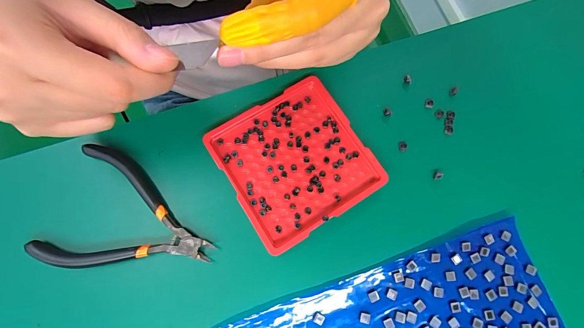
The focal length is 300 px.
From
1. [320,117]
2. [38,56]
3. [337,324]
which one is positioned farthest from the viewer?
[320,117]

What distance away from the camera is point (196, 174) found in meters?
0.23

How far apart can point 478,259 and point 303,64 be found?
0.593 feet

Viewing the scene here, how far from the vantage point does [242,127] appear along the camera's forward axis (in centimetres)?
22.8

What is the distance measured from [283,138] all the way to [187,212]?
0.09 meters

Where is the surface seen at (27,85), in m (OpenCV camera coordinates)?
(-0.114, -0.034, 0.129)

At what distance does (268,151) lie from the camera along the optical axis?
224 mm

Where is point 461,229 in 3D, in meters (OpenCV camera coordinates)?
(0.122, 0.047, 0.215)

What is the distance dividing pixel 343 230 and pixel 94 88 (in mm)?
172

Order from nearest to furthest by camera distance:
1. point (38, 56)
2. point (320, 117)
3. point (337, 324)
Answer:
1. point (38, 56)
2. point (337, 324)
3. point (320, 117)

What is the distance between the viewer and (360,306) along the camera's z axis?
0.20 meters

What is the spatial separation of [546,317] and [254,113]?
250 millimetres

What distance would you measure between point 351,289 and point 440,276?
0.208ft

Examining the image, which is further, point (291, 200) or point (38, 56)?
point (291, 200)

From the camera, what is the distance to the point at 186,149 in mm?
227

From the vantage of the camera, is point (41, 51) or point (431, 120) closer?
point (41, 51)

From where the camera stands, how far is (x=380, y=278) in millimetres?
205

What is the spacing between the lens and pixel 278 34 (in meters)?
0.14

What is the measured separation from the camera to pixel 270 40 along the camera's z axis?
143 millimetres

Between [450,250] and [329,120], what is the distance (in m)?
0.13

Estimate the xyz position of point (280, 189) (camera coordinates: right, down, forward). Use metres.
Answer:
(-0.008, 0.019, 0.218)

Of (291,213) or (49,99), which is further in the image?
(291,213)

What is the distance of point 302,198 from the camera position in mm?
216
